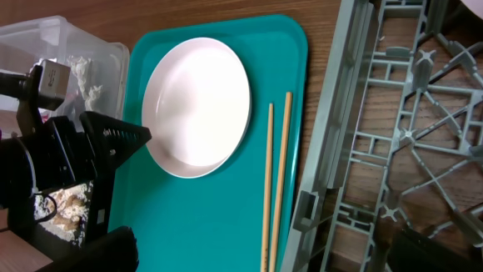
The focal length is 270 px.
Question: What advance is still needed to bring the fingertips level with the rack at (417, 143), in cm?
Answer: 14.9 cm.

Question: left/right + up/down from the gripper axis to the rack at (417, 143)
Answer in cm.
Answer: Right by 13.7 cm, then down by 3.1 cm.

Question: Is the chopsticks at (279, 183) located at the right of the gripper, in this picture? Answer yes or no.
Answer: Yes.

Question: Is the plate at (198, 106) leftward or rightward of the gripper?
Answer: Left.

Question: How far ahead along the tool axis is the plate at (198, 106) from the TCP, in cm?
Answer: 28.1 cm.

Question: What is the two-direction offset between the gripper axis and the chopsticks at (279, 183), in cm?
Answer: Right by 1.6 cm, then down by 9.7 cm.

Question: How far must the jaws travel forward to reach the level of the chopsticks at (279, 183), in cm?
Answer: 18.5 cm.

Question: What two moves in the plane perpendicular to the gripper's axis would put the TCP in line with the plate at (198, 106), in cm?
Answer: Left by 9.1 cm, then down by 3.7 cm.

